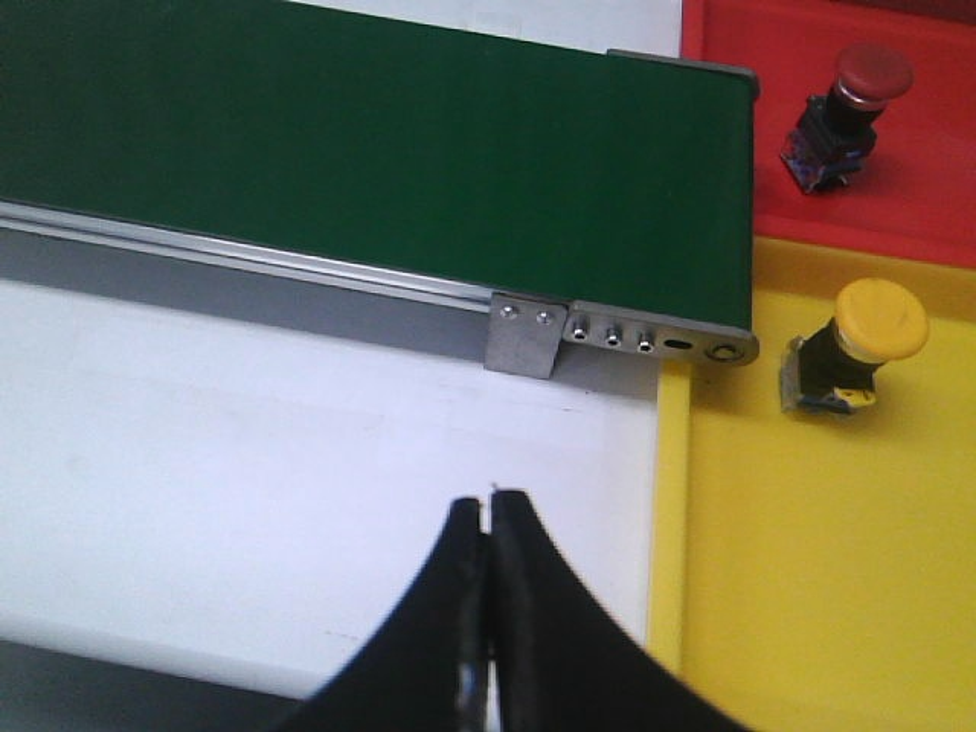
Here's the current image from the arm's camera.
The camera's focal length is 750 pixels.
gap fingertips the red button at column 873, row 72 (cm): 36.5
the red tray at column 906, row 206 distance from fingertips (cm): 41.7
jaw alignment to the yellow tray at column 815, row 571 (cm): 14.3 right and 13.9 down
TCP to the yellow tray at column 815, row 571 along tool axis (cm): 18.3
fingertip distance (the yellow button at column 882, row 321) (cm): 25.8
